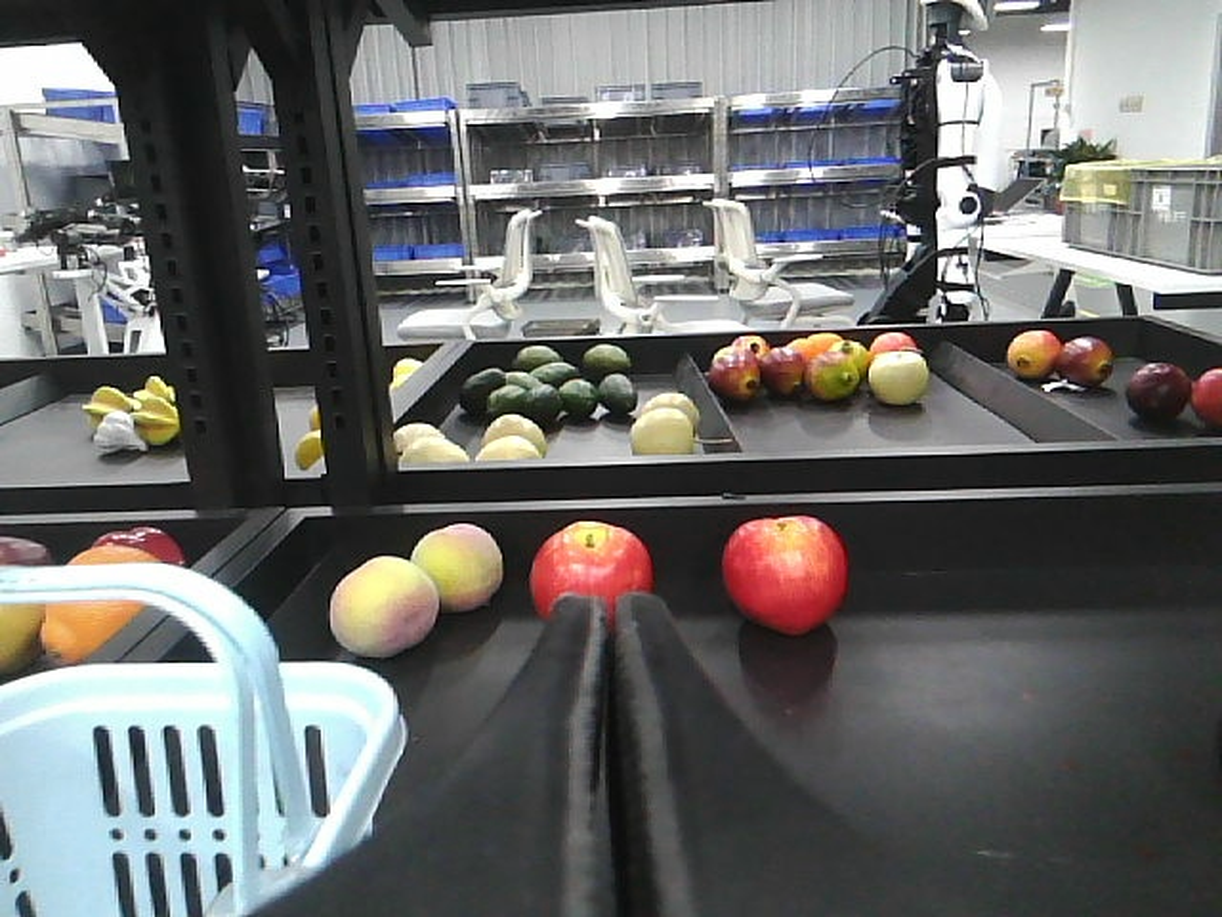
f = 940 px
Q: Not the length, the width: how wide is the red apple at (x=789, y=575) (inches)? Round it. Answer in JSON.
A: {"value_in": 4}
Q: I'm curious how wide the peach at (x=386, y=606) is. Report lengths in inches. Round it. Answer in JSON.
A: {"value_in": 3}
